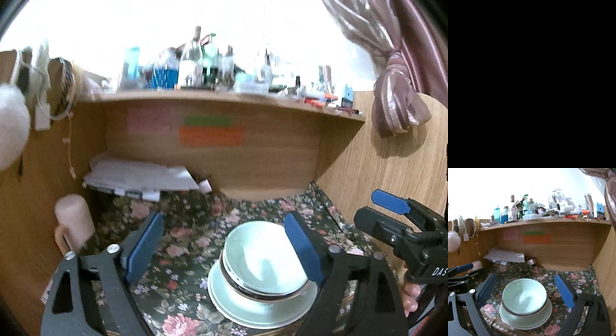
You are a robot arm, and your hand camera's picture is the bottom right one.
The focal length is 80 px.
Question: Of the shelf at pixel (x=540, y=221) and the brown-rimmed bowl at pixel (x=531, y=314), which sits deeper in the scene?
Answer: The shelf

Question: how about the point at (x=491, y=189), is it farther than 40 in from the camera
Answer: No

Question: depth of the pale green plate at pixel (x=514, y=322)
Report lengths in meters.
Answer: About 0.183 m

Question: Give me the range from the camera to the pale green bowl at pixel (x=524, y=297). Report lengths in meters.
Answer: About 0.267 m

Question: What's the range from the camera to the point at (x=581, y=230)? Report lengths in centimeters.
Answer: About 43.6 cm

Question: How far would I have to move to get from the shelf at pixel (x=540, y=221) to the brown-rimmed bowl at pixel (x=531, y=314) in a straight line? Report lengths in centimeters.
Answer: About 32.5 cm

